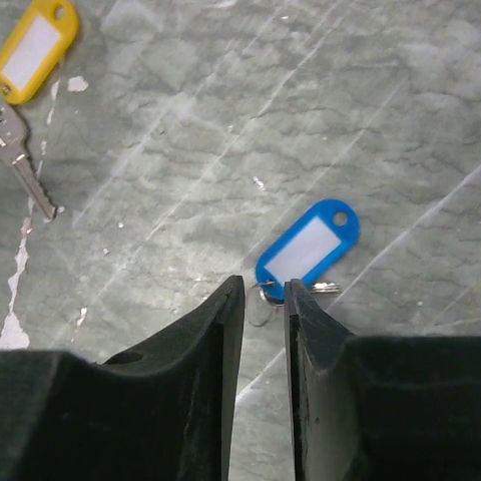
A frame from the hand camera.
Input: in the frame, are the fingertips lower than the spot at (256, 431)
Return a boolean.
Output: False
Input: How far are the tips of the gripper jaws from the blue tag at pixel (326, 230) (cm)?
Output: 3.0 centimetres
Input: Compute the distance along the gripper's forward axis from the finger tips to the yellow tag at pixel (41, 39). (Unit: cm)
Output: 7.7 centimetres
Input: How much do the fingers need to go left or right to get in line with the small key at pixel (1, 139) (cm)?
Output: 11.7 centimetres left
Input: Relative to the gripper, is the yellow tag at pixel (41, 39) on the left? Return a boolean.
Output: True
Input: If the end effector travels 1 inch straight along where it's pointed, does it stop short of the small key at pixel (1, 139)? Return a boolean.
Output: True
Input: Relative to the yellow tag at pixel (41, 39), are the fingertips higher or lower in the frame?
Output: Lower
